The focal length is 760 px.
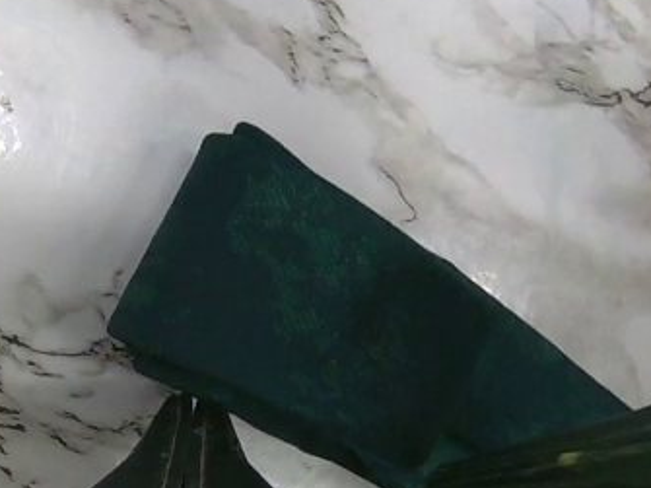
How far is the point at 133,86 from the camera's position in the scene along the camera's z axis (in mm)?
152

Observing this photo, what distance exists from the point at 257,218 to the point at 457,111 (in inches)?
2.86

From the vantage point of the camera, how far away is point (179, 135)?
0.513 feet

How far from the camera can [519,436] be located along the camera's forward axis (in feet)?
0.605

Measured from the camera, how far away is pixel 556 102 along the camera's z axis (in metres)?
0.199

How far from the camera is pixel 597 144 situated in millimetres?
206

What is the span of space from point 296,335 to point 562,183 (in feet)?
0.328

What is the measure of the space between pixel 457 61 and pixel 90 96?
0.086m

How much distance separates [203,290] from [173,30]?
0.058m

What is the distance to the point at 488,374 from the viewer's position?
0.593 ft

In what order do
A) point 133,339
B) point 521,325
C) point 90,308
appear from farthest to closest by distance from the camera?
point 521,325 > point 90,308 > point 133,339

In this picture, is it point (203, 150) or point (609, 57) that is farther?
point (609, 57)

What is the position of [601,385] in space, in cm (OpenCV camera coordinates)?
(6.9, 3.6, 19.8)

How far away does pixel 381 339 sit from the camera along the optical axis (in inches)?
5.44

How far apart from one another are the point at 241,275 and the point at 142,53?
54mm

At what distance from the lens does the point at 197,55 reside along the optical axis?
157mm

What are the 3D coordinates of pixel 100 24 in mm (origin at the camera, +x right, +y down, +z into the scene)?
(-44, -43, 148)

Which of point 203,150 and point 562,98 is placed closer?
point 203,150

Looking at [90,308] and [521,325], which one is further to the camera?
[521,325]

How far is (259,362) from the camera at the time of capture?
12.7 cm

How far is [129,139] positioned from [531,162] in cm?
10.0

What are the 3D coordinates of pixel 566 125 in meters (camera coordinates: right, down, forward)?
(0.059, -0.029, 0.201)

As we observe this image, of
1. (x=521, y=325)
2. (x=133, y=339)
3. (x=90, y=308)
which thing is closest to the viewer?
(x=133, y=339)
